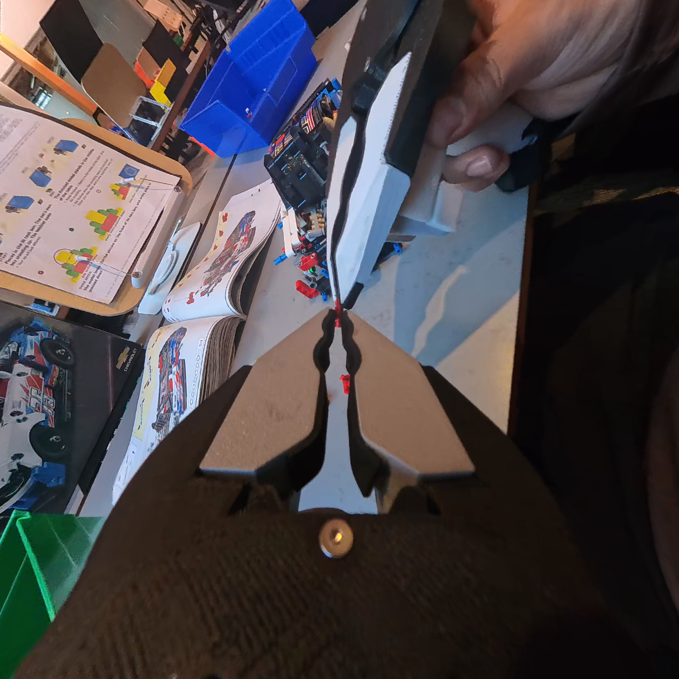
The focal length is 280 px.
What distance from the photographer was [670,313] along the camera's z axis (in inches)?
7.62

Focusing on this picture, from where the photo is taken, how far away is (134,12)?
4.707m

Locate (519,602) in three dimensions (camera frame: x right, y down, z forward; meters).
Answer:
(0.027, 0.040, 0.043)

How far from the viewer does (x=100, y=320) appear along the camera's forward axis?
101.7 centimetres

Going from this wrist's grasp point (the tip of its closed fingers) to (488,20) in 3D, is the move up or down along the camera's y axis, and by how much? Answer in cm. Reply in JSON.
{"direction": "up", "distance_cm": 11.8}

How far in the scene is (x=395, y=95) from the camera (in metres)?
0.113

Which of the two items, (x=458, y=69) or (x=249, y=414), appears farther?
(x=458, y=69)

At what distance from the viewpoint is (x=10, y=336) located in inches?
17.17

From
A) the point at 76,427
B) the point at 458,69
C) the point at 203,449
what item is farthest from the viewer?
the point at 76,427

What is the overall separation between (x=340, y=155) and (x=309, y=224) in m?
0.150

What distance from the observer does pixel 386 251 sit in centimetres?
24.7

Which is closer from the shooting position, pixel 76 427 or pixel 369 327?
pixel 369 327

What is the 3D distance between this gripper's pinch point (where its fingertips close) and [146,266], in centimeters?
48.9

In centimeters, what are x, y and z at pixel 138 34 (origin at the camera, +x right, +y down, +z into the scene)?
(-336.3, -511.1, 477.4)

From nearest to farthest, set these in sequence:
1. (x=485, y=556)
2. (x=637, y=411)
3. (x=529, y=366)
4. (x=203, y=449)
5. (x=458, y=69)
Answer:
(x=485, y=556) → (x=203, y=449) → (x=458, y=69) → (x=637, y=411) → (x=529, y=366)

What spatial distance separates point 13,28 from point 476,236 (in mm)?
7929

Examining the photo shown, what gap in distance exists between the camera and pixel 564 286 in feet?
0.790

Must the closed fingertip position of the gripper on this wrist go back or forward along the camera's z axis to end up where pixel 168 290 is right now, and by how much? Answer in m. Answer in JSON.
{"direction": "forward", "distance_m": 0.435}

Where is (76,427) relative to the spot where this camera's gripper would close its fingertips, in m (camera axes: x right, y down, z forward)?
(-0.464, 0.171, 0.350)

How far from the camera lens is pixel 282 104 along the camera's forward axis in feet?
1.700

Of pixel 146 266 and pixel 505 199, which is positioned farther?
pixel 146 266

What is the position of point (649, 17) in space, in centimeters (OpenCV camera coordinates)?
(12.4, -12.8, 11.3)

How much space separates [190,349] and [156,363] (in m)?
0.100

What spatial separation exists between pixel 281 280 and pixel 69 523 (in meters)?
0.337

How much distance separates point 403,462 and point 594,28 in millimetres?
184

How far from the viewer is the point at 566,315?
0.232 metres

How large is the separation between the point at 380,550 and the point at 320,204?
11.67 inches
